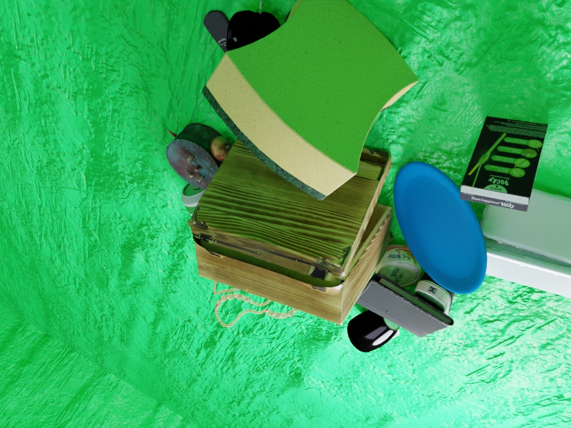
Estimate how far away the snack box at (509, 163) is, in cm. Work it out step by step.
Opposite edges: (513, 120), (492, 205)
Real size ~ 11.5 cm
Size in pixels = sqrt((513 - 492)**2 + (205 - 120)**2) = 88 px
Focal length ~ 550 px
Distance from the camera = focal length * real size / size in pixels = 550 * 11.5 / 88 = 71.9 cm
